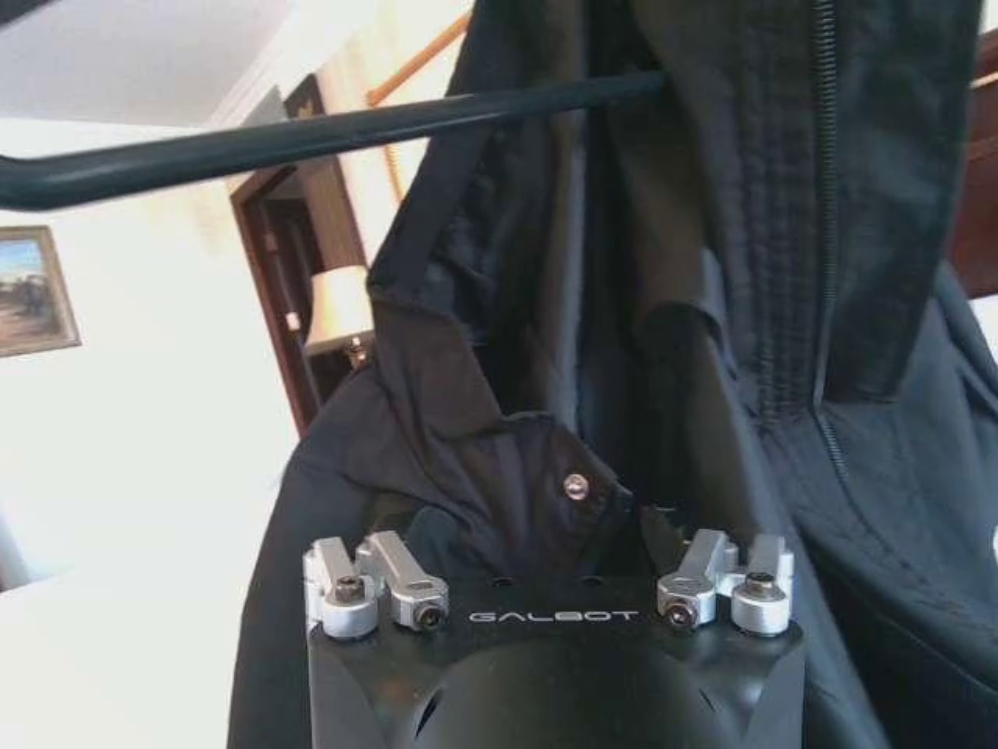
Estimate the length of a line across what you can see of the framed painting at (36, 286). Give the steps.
Physical span ≈ 62.2 cm
Edges: (34, 227), (39, 350)
Span in the image = √((39 − 34)² + (350 − 227)²) = 123 px
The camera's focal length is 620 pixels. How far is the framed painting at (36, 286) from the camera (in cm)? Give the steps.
Depth = focal length × physical span ÷ span in the image = 620 × 62.2 ÷ 123 = 313.5 cm
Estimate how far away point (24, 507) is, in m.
2.861
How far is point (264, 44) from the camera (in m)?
2.920
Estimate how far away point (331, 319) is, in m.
2.551
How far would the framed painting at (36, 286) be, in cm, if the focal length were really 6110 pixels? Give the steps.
Depth = focal length × physical span ÷ span in the image = 6110 × 62.2 ÷ 123 = 3089.8 cm
